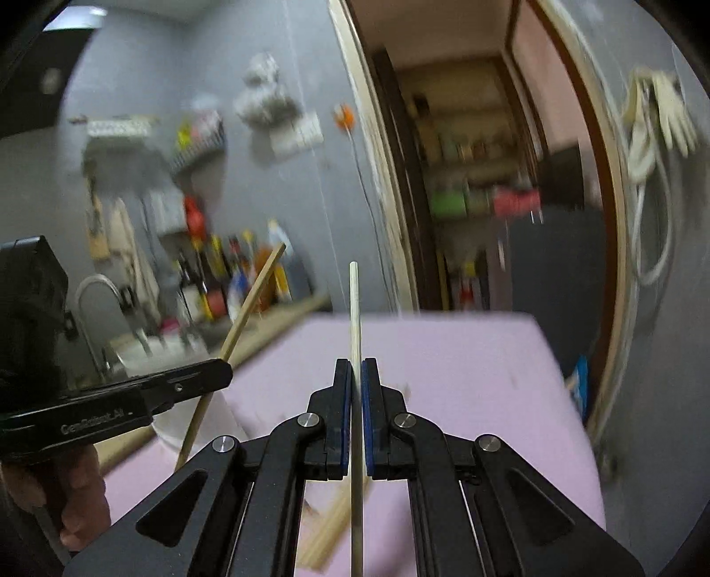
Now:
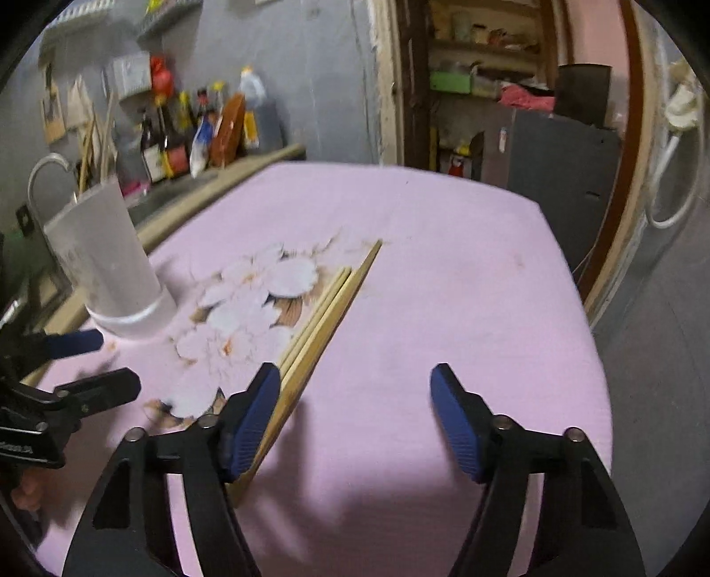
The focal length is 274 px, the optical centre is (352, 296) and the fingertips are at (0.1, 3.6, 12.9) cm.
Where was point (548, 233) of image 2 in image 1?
[539, 345]
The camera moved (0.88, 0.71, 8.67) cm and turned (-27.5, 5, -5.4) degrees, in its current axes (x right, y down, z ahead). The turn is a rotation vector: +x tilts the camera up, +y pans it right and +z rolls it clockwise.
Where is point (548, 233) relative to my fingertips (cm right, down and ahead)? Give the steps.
Match in image 1: (539, 345)
Lens distortion: too large to triangulate
Depth by eye ≈ 24.2 cm
Right of the camera ≈ 22.0 cm
Down from the camera ≈ -7.0 cm
From the fingertips = (right, down, depth) - fingertips = (22.0, -7.0, 24.2) - (0.1, 3.6, 12.9) = (21.9, -10.6, 11.3) cm
Is that point where the fingertips would close? no
